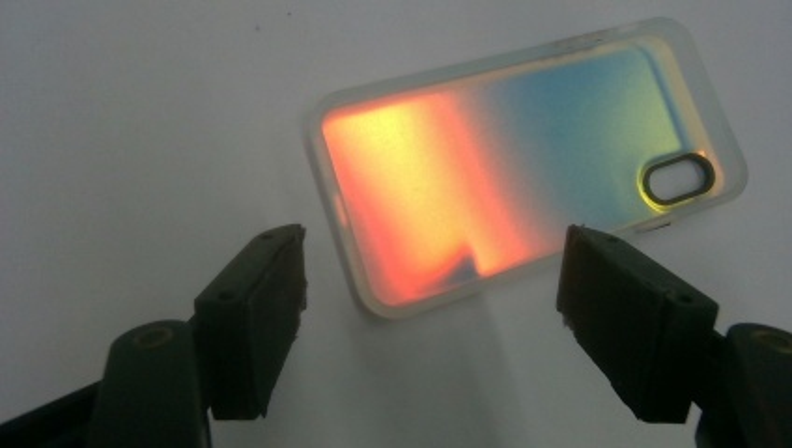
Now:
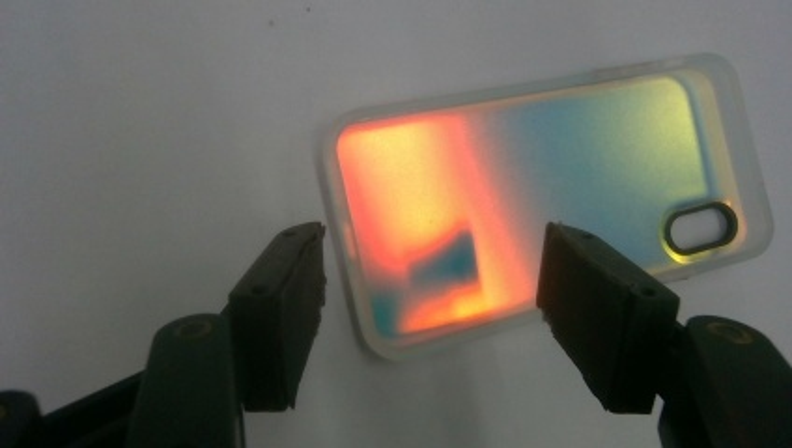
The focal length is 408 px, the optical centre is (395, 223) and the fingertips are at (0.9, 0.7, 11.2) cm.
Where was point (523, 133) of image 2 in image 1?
[497, 105]
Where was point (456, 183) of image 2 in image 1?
[438, 153]
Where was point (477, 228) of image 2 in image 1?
[463, 194]
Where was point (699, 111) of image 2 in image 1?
[661, 72]
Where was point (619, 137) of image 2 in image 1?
[589, 102]
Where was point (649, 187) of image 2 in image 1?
[623, 145]
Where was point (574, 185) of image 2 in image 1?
[550, 149]
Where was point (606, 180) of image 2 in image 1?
[580, 141]
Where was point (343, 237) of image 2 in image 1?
[335, 208]
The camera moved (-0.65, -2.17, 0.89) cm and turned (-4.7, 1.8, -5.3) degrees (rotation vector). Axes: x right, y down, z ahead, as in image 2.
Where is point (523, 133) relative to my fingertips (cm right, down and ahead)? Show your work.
Match in image 1: (497, 105)
Lens distortion: small
With the camera's turn undone = (497, 105) rotated by (4.7, -1.8, 5.3) degrees = (498, 79)
Parallax in y = 79 − 133 = -54 px
Pixels from centre = 79 − 223 = -144 px
Depth = (focal length × move down − pixels from centre × move ahead) / parallax = (408 × (-2.17) − (-144) × 0.89) / (-54) = (-885.36 − (-128.16)) / (-54) = -757.2 / (-54) = 14.0 cm
Right of the camera = (x − centre x) × depth / focal length = (523 − 395) × 14.0 / 408 = 4.4 cm
Down from the camera = (y − centre y) × depth / focal length = (133 − 223) × 14.0 / 408 = -3.1 cm
From the fingertips = (right, down, depth) − fingertips = (4.4, -3.1, 14.0) − (0.9, 0.7, 11.2) = (3.5, -3.8, 2.8) cm
Would closing now pinch that exact spot? no
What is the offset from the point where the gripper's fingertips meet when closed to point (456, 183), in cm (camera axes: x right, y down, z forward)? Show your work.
Match in image 1: (438, 153)
Lens distortion: small
With the camera's turn undone = (438, 153) rotated by (4.7, -1.8, 5.3) degrees = (434, 122)
Parallax in y = 122 − 183 = -61 px
Pixels from centre = 122 − 223 = -101 px
Depth = (focal length × move down − pixels from centre × move ahead) / parallax = (408 × (-2.17) − (-101) × 0.89) / (-61) = (-885.36 − (-89.89)) / (-61) = -795.47 / (-61) = 13.0 cm
Right of the camera = (x − centre x) × depth / focal length = (456 − 395) × 13.0 / 408 = 1.9 cm
Down from the camera = (y − centre y) × depth / focal length = (183 − 223) × 13.0 / 408 = -1.3 cm
From the fingertips = (right, down, depth) − fingertips = (1.9, -1.3, 13.0) − (0.9, 0.7, 11.2) = (1.0, -2.0, 1.8) cm
Would closing now pinch that exact spot? no
